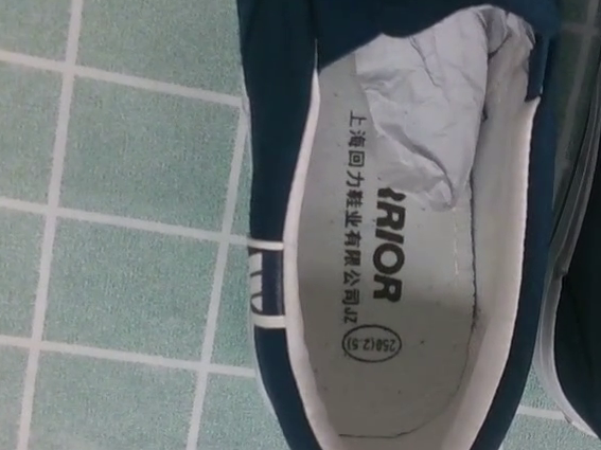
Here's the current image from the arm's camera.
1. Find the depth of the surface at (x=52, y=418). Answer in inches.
About 11.6 inches.
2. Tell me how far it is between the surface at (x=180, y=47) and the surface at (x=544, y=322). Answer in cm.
Best guess: 13.5 centimetres.
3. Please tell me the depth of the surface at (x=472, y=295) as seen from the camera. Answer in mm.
Roughly 269 millimetres from the viewpoint.
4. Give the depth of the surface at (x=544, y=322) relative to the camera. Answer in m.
The depth is 0.286 metres.
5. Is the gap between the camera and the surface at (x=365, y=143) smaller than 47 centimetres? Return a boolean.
true
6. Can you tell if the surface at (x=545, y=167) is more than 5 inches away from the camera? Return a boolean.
true
